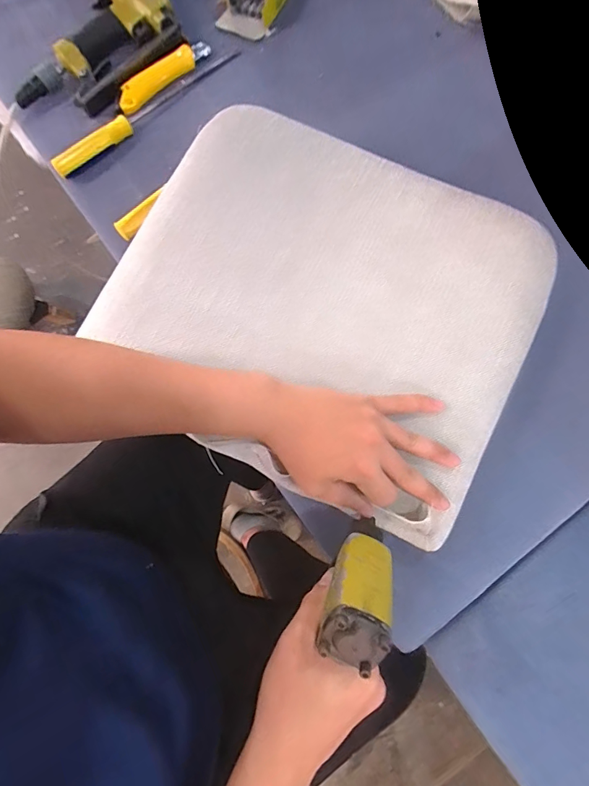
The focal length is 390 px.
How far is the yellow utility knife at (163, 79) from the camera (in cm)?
54.9
